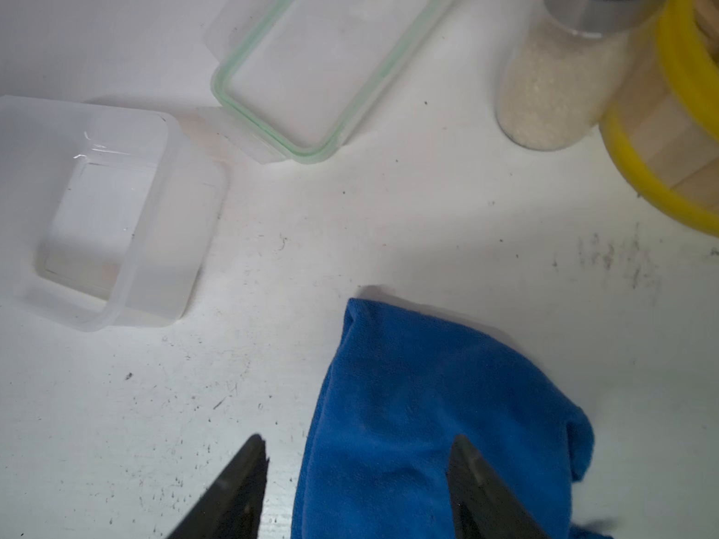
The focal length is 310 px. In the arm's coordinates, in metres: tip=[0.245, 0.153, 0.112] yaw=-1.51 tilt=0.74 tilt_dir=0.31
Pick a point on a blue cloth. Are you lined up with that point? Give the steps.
Blue cloth: pixel (424, 381)
Spot straight below the gripper: (388, 406)
Gap right in the picture: about 0.022 m
Gap up in the picture: about 0.014 m
Picture right, in the arm's axes = (cos(yaw), sin(yaw)) = (cos(-1.51), sin(-1.51)) = (0.061, -0.998)
Picture up, in the arm's axes = (-sin(yaw), cos(yaw)) = (0.998, 0.061)
Move = gap right * picture right + gap up * picture up = 0.022 * (0.061, -0.998) + 0.014 * (0.998, 0.061) = (0.015, -0.021) m
New position = tip + move = (0.245, 0.153) + (0.015, -0.021) = (0.260, 0.132) m
Distance to move = sqrt(0.015^2 + (-0.021)^2) = 0.026 m
Lined up (within 0.02 m)? 0.026 >= 0.02, so no
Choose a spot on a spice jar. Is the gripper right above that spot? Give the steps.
Spice jar: pixel (572, 62)
Spot straight below the gripper: (388, 406)
Gap right in the picture: about 0.104 m
Gap up in the picture: about 0.165 m
Picture right, in the arm's axes = (cos(yaw), sin(yaw)) = (cos(-1.51), sin(-1.51)) = (0.061, -0.998)
Picture up, in the arm's axes = (-sin(yaw), cos(yaw)) = (0.998, 0.061)
Move = gap right * picture right + gap up * picture up = 0.104 * (0.061, -0.998) + 0.165 * (0.998, 0.061) = (0.171, -0.094) m
New position = tip + move = (0.245, 0.153) + (0.171, -0.094) = (0.416, 0.059) m
Distance to move = sqrt(0.171^2 + (-0.094)^2) = 0.195 m
Lined up (within 0.02 m)? 0.195 >= 0.02, so no
